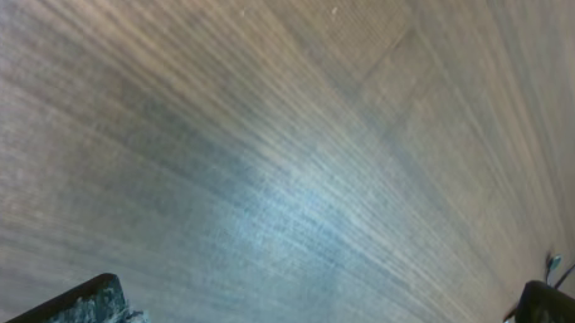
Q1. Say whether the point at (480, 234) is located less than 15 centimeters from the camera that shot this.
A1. No

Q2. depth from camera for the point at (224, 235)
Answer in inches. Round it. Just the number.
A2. 7

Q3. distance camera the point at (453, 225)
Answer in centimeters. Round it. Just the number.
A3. 28

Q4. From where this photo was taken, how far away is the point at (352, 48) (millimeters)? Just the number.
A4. 177

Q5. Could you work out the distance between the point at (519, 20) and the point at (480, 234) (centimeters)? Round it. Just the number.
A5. 16

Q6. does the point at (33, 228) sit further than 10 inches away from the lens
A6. No

